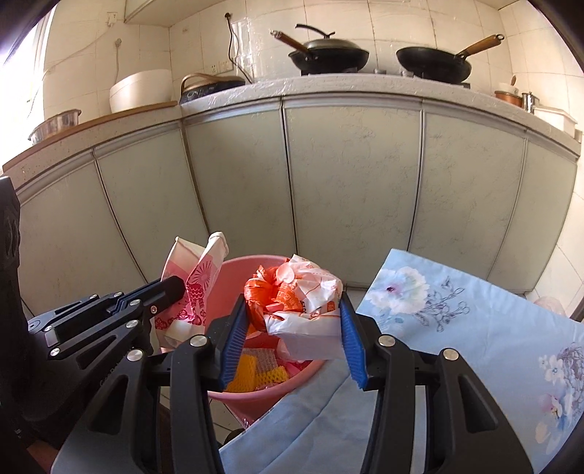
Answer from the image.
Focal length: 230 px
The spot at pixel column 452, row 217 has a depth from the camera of 58.1 centimeters.
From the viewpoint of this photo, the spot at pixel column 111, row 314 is 10.3 centimeters away.
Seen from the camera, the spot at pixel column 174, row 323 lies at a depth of 12.4 centimeters.
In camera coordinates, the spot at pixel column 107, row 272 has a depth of 44.9 centimeters.
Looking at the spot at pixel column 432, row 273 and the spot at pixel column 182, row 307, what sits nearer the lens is the spot at pixel column 182, row 307.
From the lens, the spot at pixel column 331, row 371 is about 18.3 centimeters away.
